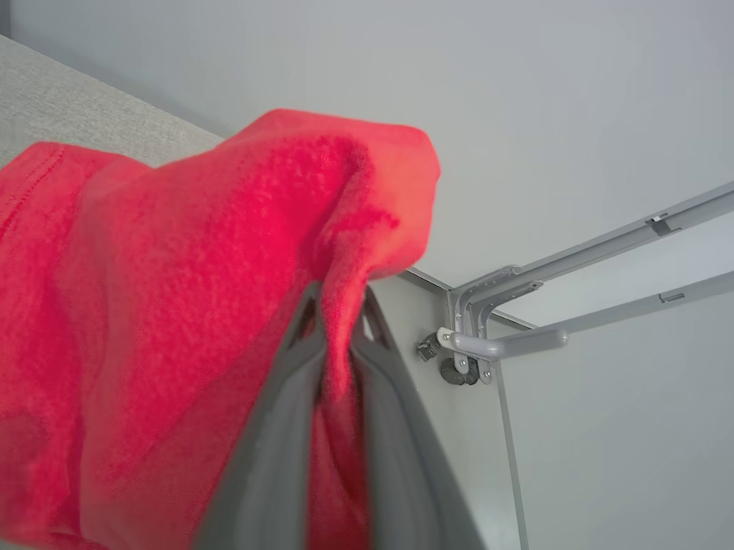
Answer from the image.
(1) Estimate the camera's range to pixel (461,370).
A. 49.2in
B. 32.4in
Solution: B
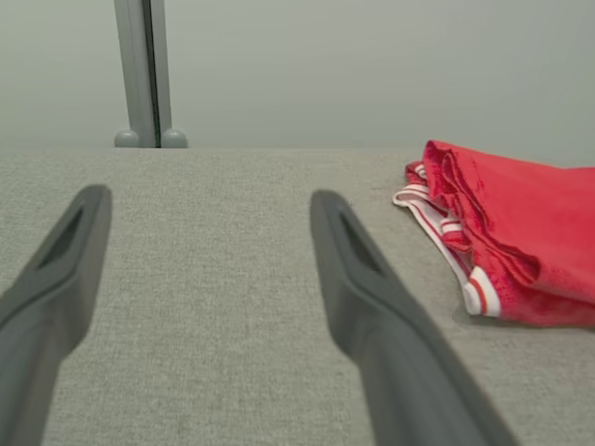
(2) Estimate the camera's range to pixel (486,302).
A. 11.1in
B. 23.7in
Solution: A
